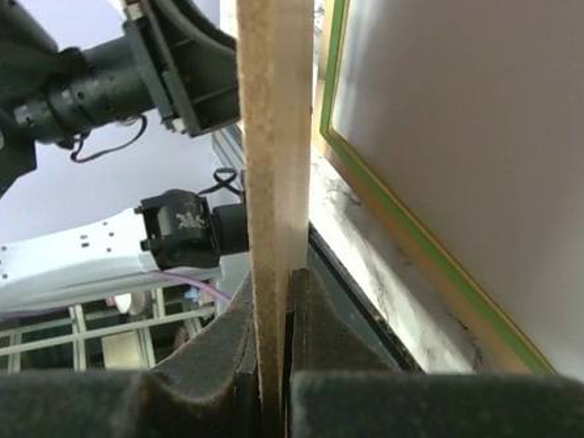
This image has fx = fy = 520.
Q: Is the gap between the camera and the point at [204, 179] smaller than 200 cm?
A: yes
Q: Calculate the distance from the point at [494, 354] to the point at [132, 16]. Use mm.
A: 305 mm
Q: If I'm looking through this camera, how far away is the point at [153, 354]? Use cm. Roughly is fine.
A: 294 cm
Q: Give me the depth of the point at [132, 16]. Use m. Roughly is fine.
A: 0.34 m
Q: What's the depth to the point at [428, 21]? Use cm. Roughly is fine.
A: 29 cm
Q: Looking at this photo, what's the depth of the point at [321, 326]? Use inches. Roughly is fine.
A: 4 in
